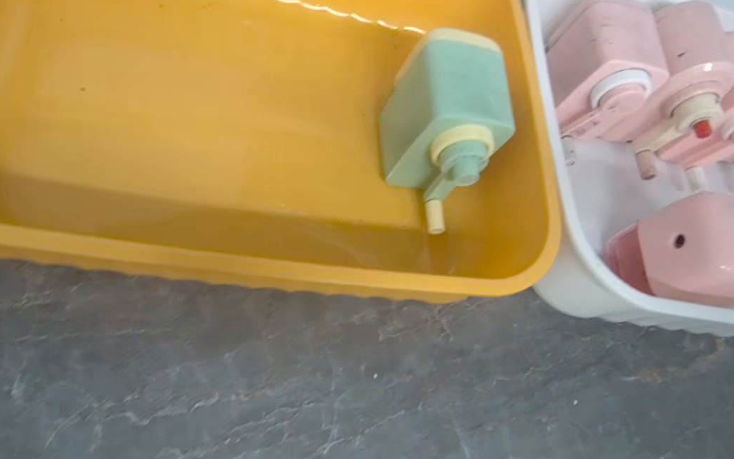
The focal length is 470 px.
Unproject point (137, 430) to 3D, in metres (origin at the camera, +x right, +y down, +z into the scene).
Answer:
(-0.119, 0.098, 0.228)

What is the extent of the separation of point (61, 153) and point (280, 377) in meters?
0.180

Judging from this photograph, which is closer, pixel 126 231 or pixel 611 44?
pixel 126 231

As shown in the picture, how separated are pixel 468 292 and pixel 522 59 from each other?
0.162 m

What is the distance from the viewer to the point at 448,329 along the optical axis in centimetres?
31.3

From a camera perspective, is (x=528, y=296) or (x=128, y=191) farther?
(x=528, y=296)

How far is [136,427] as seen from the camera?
0.228 meters

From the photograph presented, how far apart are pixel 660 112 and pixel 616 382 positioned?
0.190 m

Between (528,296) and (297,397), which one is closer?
(297,397)

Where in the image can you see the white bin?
(733, 325)

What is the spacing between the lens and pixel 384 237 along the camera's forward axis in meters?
0.319

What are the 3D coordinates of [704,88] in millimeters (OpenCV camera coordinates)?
(228, -89, 365)

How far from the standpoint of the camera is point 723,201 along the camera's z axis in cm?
31.8

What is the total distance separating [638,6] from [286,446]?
36.8 cm

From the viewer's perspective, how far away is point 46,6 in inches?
11.62

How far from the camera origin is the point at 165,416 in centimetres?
23.5

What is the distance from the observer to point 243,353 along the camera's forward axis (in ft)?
0.859

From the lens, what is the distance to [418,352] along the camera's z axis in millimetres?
300
